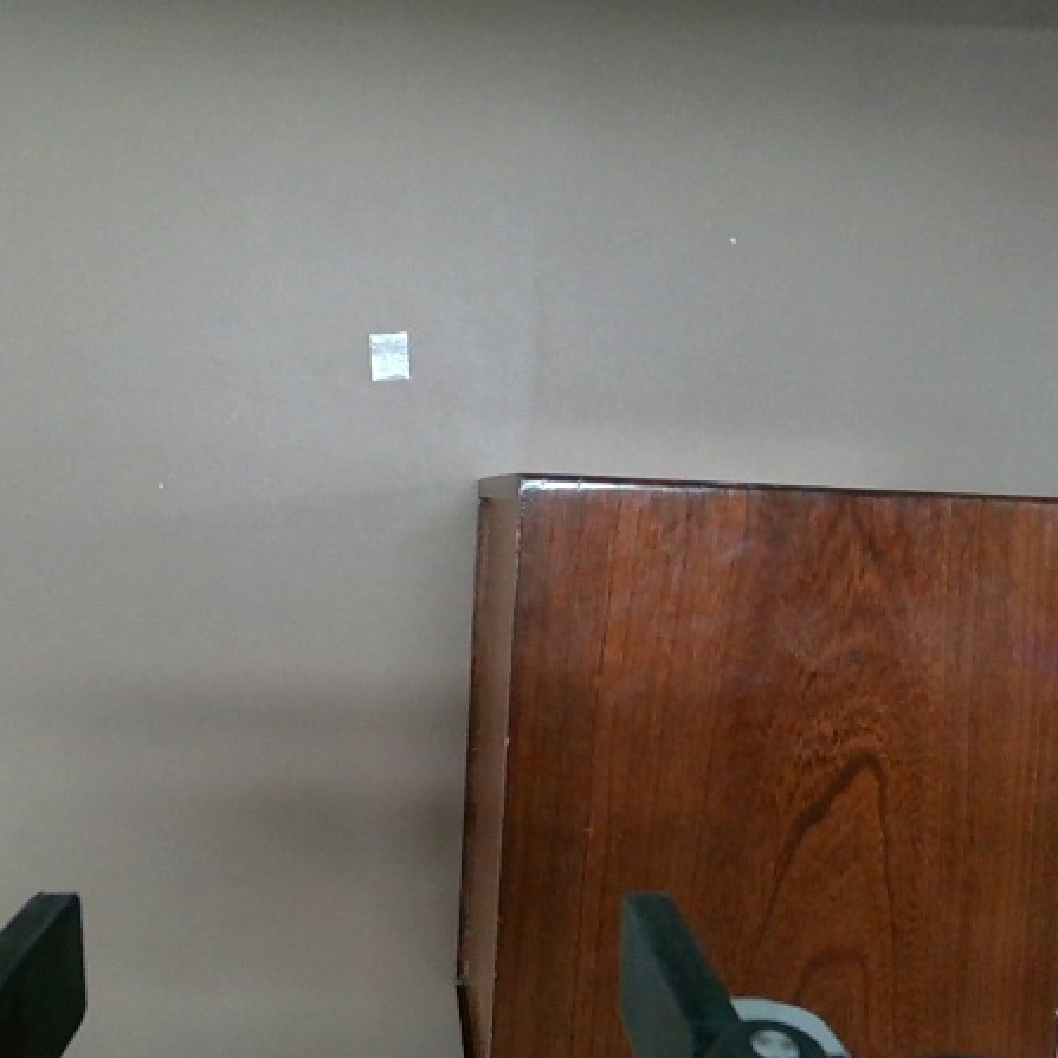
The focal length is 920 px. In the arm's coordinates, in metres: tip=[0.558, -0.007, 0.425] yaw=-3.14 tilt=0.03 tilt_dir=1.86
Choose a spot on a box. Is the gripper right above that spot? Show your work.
Box: at (786, 784)
Where the gripper would land: (391, 598)
Gap right in the picture ≈ 0.172 m
Gap up in the picture ≈ -0.056 m
Picture right, in the arm's axes = (cos(yaw), sin(yaw)) = (cos(-3.14), sin(-3.14)) = (-1.000, -0.002)
Picture up, in the arm's axes = (-sin(yaw), cos(yaw)) = (0.002, -1.000)
Move = gap right × picture right + gap up × picture up = 0.172 × (-1.000, -0.002) + (-0.056) × (0.002, -1.000) = (-0.172, 0.056) m
Target = tip + move = (0.558, -0.007) + (-0.172, 0.056) = (0.386, 0.049) m
Length of the move = √((-0.172)² + 0.056²) = 0.181 m
Lined up (within 0.02 m)? 0.181 ≥ 0.02, so no
